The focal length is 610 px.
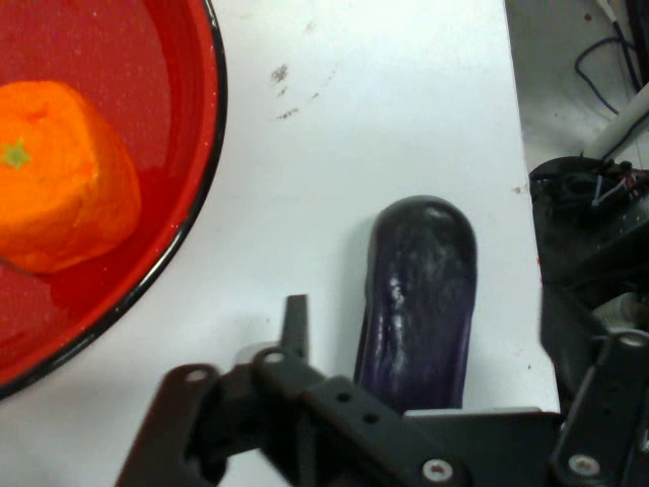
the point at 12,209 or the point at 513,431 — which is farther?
the point at 12,209

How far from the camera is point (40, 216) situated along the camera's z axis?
19.8 centimetres

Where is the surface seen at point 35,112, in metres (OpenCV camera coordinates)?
(-0.093, -0.042, 0.200)

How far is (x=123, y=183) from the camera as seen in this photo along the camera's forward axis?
0.223 metres

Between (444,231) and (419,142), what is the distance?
0.189ft

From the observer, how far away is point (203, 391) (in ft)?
0.420

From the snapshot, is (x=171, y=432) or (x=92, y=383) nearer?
(x=171, y=432)

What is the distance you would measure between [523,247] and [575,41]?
91.3 centimetres

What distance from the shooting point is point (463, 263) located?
22.2cm

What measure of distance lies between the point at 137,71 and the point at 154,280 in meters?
0.099

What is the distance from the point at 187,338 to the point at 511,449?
5.95 inches

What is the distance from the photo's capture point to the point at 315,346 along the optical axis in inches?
9.24

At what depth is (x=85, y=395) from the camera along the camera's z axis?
22.4 centimetres

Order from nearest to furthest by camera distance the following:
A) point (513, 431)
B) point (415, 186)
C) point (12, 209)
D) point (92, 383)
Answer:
point (513, 431) < point (12, 209) < point (92, 383) < point (415, 186)

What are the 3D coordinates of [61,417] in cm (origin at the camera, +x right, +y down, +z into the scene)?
(-9.4, 6.2, 22.1)

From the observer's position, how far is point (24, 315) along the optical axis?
0.227m

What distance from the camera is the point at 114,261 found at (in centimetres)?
23.3
